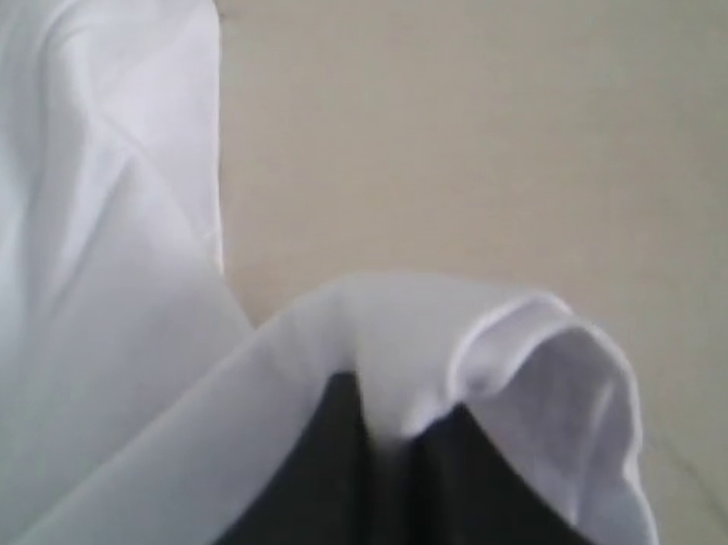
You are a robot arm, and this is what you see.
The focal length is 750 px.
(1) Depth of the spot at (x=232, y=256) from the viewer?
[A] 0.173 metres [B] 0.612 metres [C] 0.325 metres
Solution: [A]
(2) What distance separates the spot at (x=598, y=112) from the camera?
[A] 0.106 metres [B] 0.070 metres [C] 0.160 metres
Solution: [C]
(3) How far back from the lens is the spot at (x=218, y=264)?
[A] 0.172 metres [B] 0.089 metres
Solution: [A]
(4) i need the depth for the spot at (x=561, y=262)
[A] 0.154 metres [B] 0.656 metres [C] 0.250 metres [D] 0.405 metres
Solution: [A]
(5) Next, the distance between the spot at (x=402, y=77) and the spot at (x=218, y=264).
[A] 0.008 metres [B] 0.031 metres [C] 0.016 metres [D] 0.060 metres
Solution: [D]
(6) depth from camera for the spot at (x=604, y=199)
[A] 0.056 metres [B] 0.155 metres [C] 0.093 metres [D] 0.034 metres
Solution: [B]
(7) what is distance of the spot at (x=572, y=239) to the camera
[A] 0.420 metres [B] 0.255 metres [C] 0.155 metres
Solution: [C]
